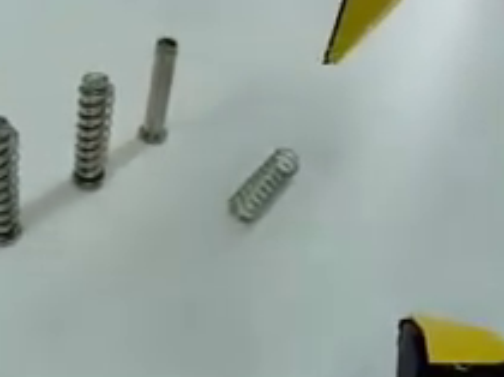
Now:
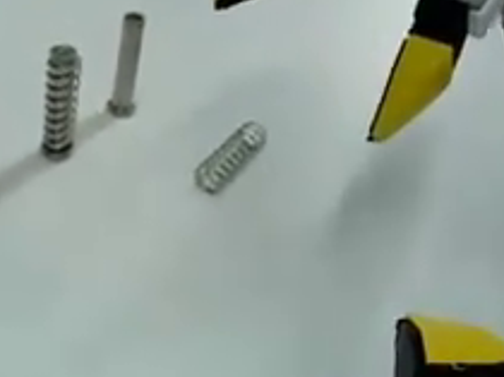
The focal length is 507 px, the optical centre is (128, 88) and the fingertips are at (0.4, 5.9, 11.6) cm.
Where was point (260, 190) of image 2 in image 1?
[293, 218]
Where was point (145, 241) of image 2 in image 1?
[179, 274]
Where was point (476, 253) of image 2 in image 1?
out of view
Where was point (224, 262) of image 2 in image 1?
[258, 294]
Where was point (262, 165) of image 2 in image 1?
[295, 192]
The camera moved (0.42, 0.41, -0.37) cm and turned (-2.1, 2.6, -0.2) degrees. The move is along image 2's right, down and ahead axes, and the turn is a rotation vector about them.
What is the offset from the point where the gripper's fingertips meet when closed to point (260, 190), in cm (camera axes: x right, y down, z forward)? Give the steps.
In image 1: (293, 218)
Lens distortion: too large to triangulate
Estimated depth ~ 24.7 cm
Right of the camera ~ 6.7 cm
Down from the camera ~ 5.2 cm
Offset = (right, down, depth) - fingertips = (6.7, 5.2, 24.7) - (0.4, 5.9, 11.6) = (6.3, -0.7, 13.1) cm
Between the fingers? no
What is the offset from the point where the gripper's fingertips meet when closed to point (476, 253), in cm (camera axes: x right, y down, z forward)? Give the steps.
In image 1: out of view, so can't triangulate
Estimated depth ~ 21.8 cm
Right of the camera ~ 19.0 cm
Down from the camera ~ 9.0 cm
Offset = (right, down, depth) - fingertips = (19.0, 9.0, 21.8) - (0.4, 5.9, 11.6) = (18.6, 3.1, 10.2) cm
Between the fingers? no
